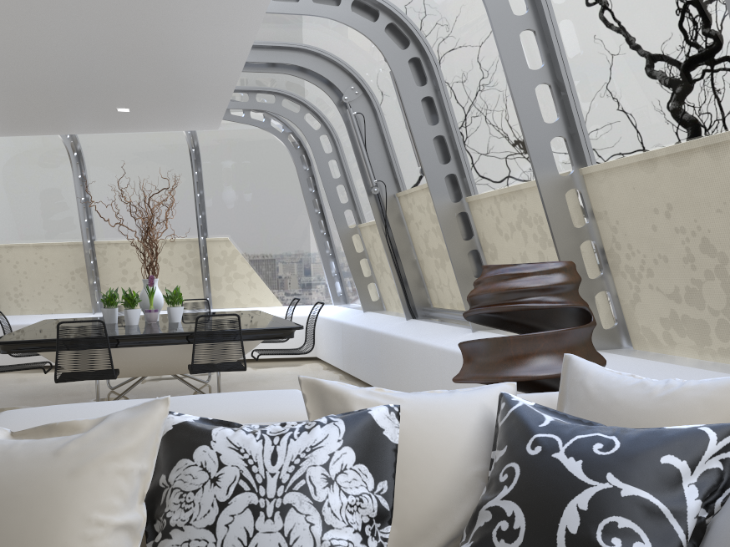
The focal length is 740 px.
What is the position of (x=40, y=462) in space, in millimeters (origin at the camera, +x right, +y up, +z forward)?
(-637, -371, 1431)

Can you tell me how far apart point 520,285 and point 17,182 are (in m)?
8.75

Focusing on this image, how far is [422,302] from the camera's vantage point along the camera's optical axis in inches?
277

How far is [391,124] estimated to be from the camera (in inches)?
264

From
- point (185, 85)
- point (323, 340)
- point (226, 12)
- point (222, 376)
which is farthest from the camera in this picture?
point (323, 340)

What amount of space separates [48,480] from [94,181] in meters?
9.22

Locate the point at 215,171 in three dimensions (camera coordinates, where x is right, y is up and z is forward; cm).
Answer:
(-201, 137, 997)

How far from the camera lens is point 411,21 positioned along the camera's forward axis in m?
5.37

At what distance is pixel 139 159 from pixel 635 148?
7615 millimetres

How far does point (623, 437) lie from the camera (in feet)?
4.96

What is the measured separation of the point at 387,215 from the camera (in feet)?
22.8

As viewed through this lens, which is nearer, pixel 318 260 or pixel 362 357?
pixel 362 357

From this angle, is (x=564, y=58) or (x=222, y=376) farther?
(x=222, y=376)

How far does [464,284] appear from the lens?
18.3ft

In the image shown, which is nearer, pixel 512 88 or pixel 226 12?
pixel 512 88

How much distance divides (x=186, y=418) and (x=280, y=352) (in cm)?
542

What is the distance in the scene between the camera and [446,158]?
5630mm

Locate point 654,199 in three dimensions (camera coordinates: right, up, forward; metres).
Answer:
(1.38, 0.35, 3.57)

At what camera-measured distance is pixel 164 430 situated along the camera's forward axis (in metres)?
1.64

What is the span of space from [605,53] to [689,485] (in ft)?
9.04

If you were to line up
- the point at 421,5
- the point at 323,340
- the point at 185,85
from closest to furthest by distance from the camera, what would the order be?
the point at 421,5
the point at 185,85
the point at 323,340

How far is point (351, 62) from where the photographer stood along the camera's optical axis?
666 cm

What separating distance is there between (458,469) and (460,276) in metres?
3.93
